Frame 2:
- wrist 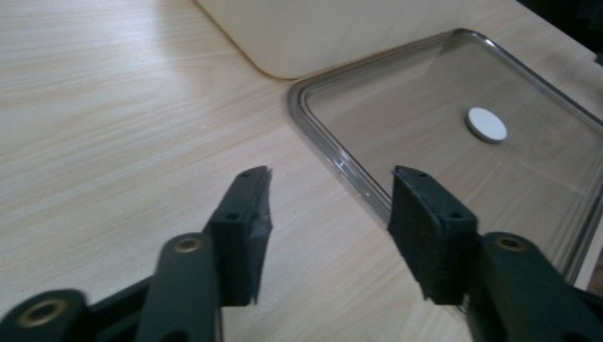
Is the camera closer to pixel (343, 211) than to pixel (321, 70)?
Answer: yes
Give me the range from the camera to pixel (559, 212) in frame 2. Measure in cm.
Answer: about 22.9 centimetres
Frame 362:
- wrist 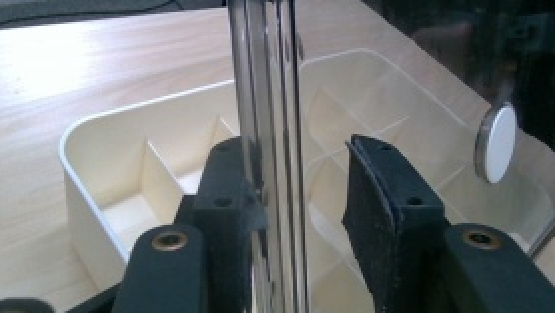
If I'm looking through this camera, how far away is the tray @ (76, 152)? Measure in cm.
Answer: about 22.9 centimetres
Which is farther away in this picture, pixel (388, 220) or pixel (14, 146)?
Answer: pixel (14, 146)
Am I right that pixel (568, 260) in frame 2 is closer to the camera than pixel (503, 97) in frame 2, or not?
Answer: yes
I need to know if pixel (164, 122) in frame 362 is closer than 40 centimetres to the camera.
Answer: yes
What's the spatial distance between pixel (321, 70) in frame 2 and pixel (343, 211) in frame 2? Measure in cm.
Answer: about 11.4 centimetres
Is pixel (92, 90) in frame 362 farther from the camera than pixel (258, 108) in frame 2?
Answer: yes
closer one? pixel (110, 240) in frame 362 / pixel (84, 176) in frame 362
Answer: pixel (110, 240) in frame 362
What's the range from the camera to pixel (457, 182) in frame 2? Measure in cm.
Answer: about 21.5 centimetres
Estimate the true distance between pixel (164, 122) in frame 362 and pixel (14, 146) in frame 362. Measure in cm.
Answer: about 11.0 centimetres
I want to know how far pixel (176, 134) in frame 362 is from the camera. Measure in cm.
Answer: about 28.3 centimetres
